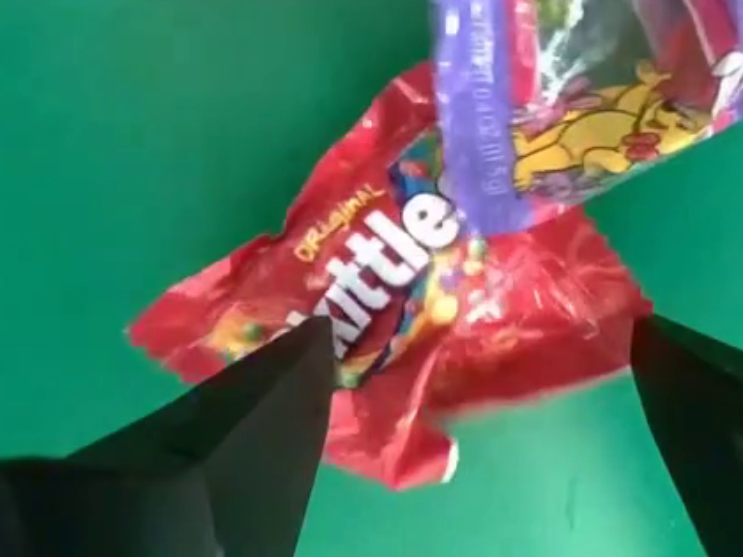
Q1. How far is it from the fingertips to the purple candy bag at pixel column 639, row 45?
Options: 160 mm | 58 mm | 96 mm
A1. 58 mm

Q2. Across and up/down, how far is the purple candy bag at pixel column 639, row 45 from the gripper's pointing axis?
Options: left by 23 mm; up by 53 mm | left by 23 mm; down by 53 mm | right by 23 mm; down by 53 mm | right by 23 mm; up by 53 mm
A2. right by 23 mm; up by 53 mm

